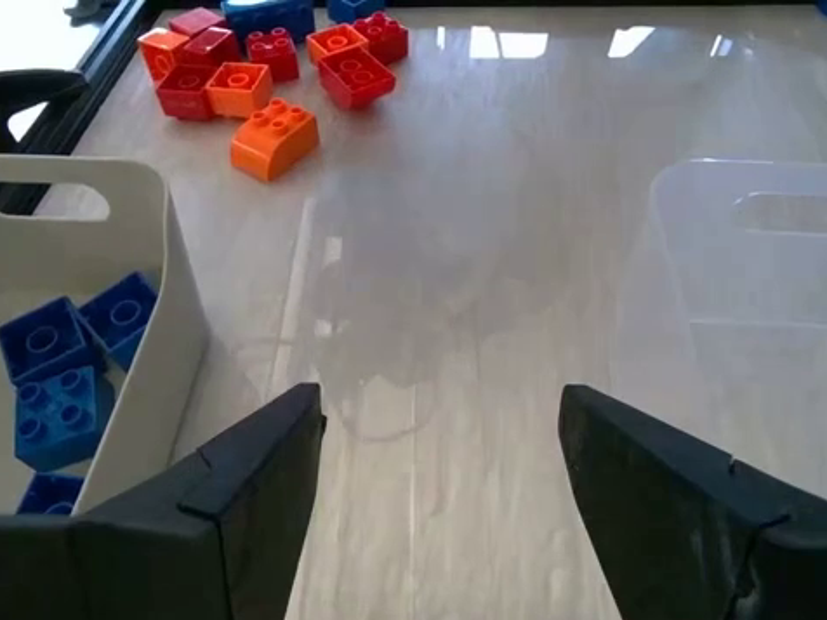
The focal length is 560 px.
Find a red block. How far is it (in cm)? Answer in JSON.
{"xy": [271, 51], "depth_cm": 38.5}
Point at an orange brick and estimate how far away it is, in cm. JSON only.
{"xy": [275, 139], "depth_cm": 32.4}
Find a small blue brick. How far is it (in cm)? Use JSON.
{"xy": [63, 405], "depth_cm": 22.0}
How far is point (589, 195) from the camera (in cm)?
31.3
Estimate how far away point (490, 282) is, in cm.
27.9
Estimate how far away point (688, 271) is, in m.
0.237
